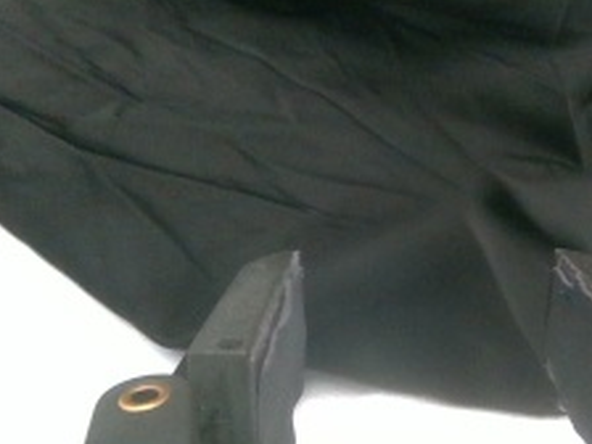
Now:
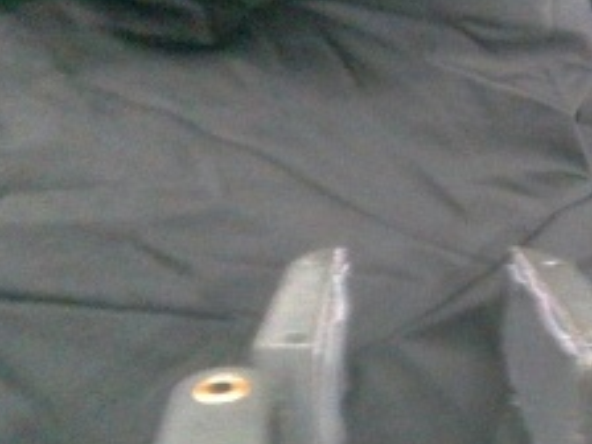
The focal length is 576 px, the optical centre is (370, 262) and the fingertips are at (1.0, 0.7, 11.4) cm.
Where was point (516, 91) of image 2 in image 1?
[526, 75]
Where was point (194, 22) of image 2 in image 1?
out of view
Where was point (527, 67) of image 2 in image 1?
[538, 58]
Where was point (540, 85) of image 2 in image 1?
[546, 72]
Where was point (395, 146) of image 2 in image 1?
[424, 105]
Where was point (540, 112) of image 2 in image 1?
[544, 92]
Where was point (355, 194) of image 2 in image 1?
[393, 137]
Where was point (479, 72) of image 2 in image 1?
[499, 59]
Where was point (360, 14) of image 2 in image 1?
[410, 12]
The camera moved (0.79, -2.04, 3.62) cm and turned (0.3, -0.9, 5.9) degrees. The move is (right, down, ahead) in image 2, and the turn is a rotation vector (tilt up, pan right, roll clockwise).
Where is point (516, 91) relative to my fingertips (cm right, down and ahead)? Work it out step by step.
In image 1: (526, 75)
Lens distortion: small
Without the rotation = (526, 75) rotated by (-0.3, 0.9, -5.9) degrees = (515, 62)
Disparity in y = 62 - 91 = -29 px
Pixels from centre = 62 - 262 = -200 px
Depth = (focal length * move down - pixels from centre * move ahead) / disparity = (576 * (-2.04) - (-200) * 3.62) / (-29) = (-1175.04 - (-724)) / (-29) = -451.04 / (-29) = 15.6 cm
Right of the camera = (x - centre x) * depth / focal length = (516 - 370) * 15.6 / 576 = 4.0 cm
Down from the camera = (y - centre y) * depth / focal length = (91 - 262) * 15.6 / 576 = -4.6 cm
Offset = (right, down, depth) - fingertips = (4.0, -4.6, 15.6) - (1.0, 0.7, 11.4) = (3.0, -5.3, 4.2) cm
Between the fingers? no
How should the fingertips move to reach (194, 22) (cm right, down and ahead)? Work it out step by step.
In image 1: out of view, so can't triangulate
Estimated depth: about 12.8 cm
Right of the camera = (x - centre x) * depth / focal length = (194 - 370) * 12.8 / 576 = -3.9 cm
Down from the camera = (y - centre y) * depth / focal length = (22 - 262) * 12.8 / 576 = -5.3 cm
Offset = (right, down, depth) - fingertips = (-3.9, -5.3, 12.8) - (1.0, 0.7, 11.4) = (-4.9, -6.0, 1.4) cm
Between the fingers? no
